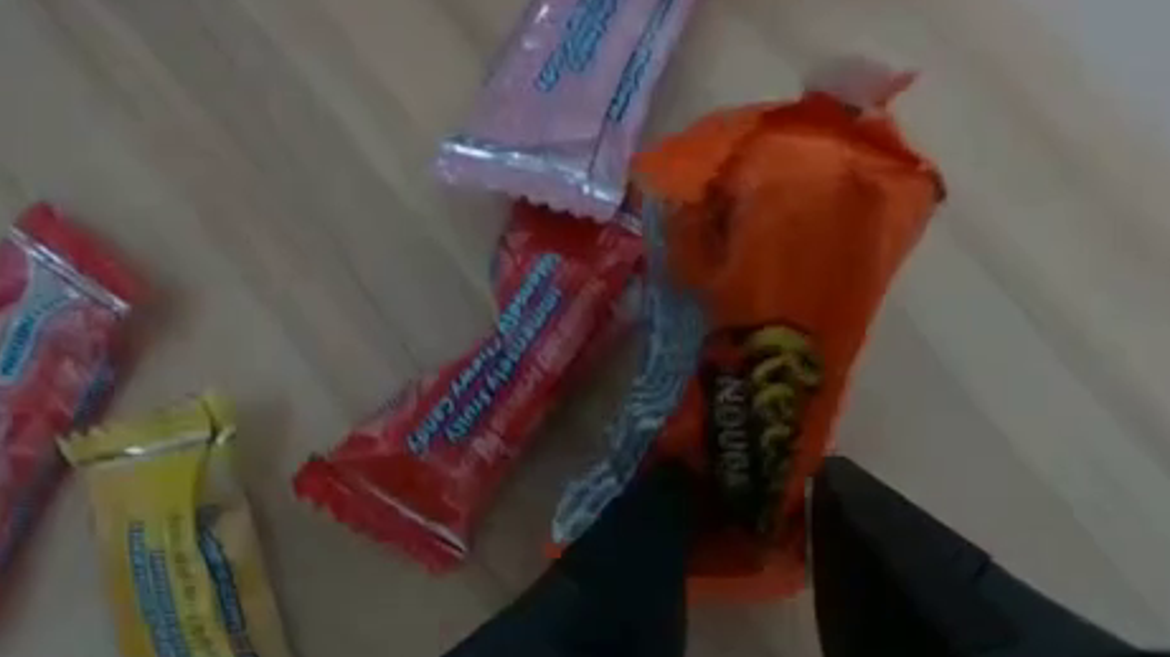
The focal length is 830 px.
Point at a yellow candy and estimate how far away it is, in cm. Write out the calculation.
Location: (189, 587)
Endpoints: (105, 570), (251, 528)
Size in the image = √((251 − 105)² + (570 − 528)²) = 152 px
Physical size ≈ 2.0 cm
Distance = focal length × physical size ÷ size in the image = 830 × 2.0 ÷ 152 = 10.9 cm
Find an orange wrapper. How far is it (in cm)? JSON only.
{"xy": [798, 188], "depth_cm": 8.2}
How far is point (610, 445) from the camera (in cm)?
11.3
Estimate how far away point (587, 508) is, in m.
0.112
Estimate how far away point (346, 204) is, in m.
0.122
